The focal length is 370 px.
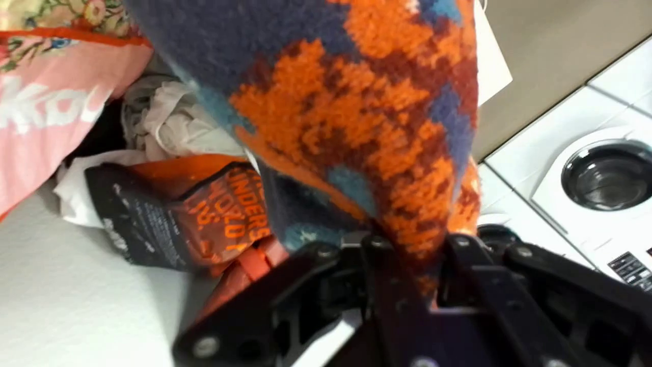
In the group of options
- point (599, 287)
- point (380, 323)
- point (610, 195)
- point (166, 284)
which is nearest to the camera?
point (380, 323)

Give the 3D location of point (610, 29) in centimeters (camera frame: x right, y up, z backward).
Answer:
(150.1, 82.8, -199.3)

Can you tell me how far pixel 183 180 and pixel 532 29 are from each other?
6.409 ft

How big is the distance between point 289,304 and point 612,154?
7.814 ft

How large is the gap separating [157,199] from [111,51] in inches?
8.09

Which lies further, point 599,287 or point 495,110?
point 495,110

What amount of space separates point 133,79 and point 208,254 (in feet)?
0.912

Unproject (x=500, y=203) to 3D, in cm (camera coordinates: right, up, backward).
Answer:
(95.9, -10.5, -208.8)

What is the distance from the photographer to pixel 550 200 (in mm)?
1946

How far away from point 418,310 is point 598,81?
8.523 feet

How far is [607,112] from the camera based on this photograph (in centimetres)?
200.3

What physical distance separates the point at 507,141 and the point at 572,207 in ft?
1.897

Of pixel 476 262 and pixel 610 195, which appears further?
pixel 610 195

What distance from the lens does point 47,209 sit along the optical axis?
0.594 metres

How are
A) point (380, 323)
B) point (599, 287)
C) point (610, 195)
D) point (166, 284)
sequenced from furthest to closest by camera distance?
point (610, 195) > point (166, 284) > point (599, 287) > point (380, 323)

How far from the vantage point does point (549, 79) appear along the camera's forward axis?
2.094 metres

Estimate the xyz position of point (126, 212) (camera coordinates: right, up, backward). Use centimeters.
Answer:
(-30.0, -4.2, -55.5)

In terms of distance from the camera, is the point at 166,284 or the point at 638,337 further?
the point at 166,284

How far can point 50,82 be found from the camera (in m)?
0.410

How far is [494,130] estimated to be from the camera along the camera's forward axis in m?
2.222

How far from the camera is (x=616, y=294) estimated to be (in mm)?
99

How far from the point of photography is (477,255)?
0.390 ft

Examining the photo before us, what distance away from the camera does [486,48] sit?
0.772 m
